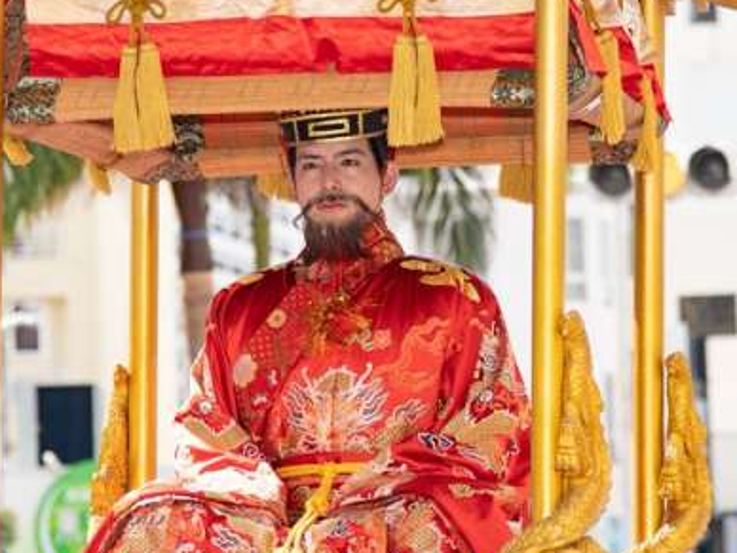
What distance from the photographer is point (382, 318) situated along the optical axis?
37.2 ft

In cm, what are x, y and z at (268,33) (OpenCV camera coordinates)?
(-28, -68, 1153)

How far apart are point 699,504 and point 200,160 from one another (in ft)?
7.27

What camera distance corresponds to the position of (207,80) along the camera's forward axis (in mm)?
11589

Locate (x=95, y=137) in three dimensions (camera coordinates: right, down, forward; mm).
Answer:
(-823, -419, 12390)

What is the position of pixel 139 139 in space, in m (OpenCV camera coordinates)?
(-0.60, -0.36, 10.85)

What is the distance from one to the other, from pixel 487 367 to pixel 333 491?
59 centimetres

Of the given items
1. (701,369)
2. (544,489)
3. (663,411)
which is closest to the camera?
(544,489)

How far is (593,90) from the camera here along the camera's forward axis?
37.8 ft

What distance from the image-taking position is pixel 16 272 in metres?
69.1

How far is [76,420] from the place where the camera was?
47.2 metres

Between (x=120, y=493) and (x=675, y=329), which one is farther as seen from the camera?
(x=675, y=329)

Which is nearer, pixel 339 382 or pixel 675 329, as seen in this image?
pixel 339 382

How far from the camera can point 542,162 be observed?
10.2 metres

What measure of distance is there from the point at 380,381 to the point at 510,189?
6.44ft

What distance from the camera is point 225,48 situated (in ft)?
37.8

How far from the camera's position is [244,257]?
57743 millimetres

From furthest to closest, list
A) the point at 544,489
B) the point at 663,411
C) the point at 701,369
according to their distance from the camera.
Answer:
the point at 701,369 → the point at 663,411 → the point at 544,489

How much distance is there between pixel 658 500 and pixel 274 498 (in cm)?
183

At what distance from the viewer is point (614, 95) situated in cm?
1128

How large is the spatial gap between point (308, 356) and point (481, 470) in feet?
2.50

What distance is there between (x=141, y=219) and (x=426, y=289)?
182 centimetres

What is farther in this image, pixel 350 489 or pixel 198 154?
pixel 198 154
